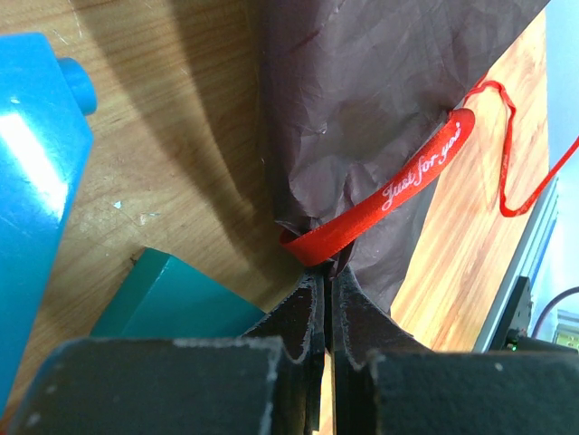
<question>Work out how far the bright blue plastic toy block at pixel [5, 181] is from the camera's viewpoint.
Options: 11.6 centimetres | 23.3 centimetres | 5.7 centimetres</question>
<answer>5.7 centimetres</answer>
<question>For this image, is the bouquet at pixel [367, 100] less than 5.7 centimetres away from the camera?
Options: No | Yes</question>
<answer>No</answer>
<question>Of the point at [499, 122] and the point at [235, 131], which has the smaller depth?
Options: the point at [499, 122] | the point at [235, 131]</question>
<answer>the point at [235, 131]</answer>
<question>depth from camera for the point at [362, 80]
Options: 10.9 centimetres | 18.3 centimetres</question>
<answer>10.9 centimetres</answer>
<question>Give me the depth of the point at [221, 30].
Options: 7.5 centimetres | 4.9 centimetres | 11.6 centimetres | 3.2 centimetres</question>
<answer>11.6 centimetres</answer>
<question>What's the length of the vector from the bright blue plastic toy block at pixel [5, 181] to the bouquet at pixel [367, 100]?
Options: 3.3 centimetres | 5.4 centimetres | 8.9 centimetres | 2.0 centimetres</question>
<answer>8.9 centimetres</answer>
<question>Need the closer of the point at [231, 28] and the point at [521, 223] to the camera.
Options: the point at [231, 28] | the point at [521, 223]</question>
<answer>the point at [231, 28]</answer>
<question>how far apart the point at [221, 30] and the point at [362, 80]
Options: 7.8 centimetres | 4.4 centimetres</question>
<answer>4.4 centimetres</answer>
